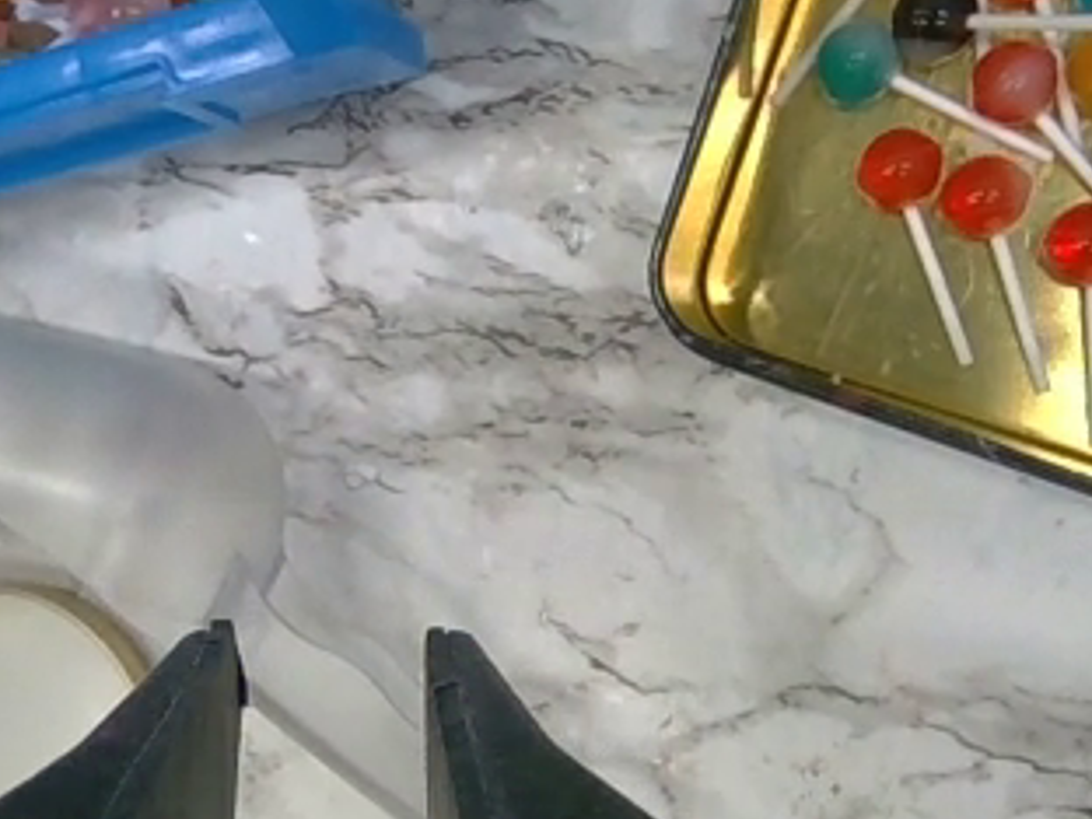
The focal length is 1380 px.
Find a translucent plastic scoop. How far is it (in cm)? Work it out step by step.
Pixel: (103, 446)
Opposite edges: (88, 587), (233, 394)
Apparent size = sqrt((233 - 88)^2 + (587 - 394)^2) = 241 px
True size: about 5.0 cm
Depth = focal length * true size / apparent size = 1380 * 5.0 / 241 = 28.6 cm
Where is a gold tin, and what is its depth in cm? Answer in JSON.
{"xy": [785, 278], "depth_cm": 25.5}
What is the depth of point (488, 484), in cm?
28.7
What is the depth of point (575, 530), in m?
0.281
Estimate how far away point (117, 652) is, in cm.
32.4
